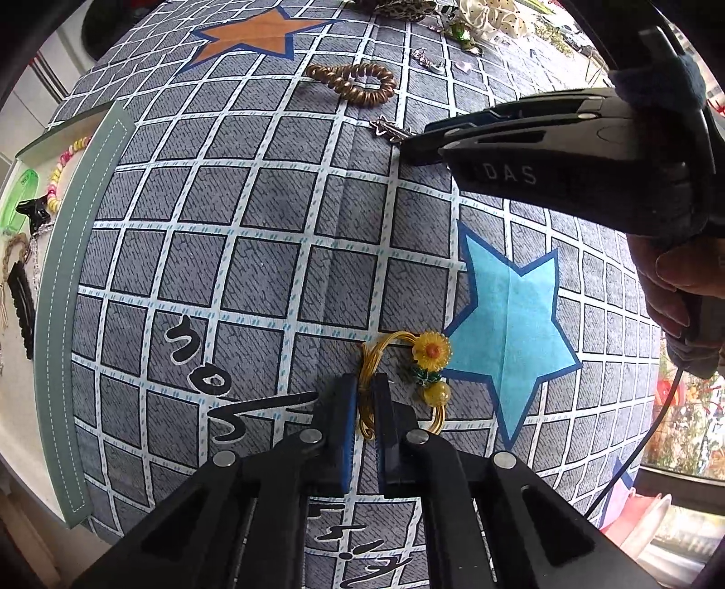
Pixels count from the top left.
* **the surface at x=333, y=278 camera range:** 0.137 meters
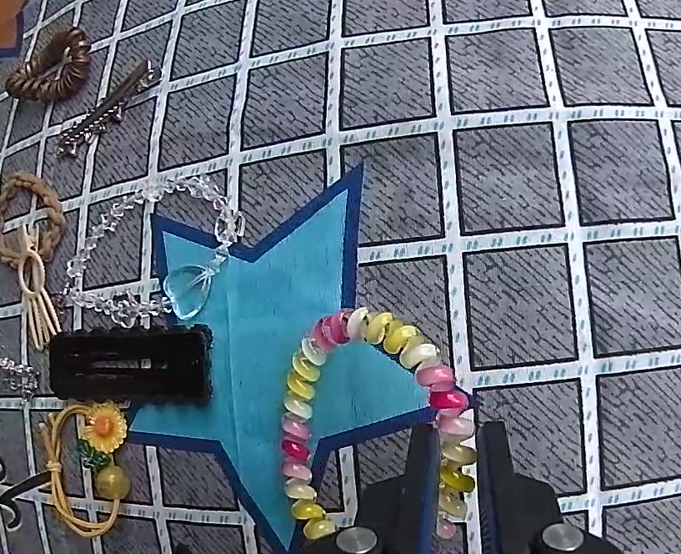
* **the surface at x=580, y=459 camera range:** 0.139 meters
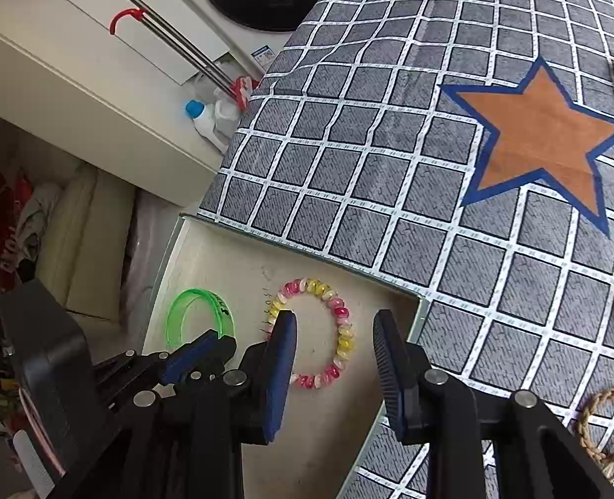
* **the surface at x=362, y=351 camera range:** 0.180 meters
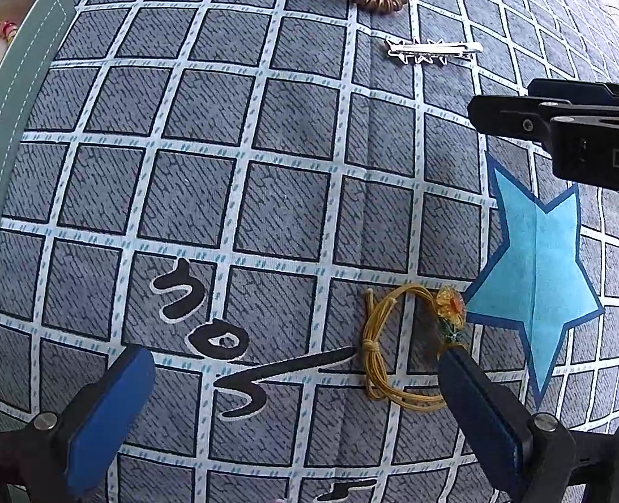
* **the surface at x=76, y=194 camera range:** 0.123 meters
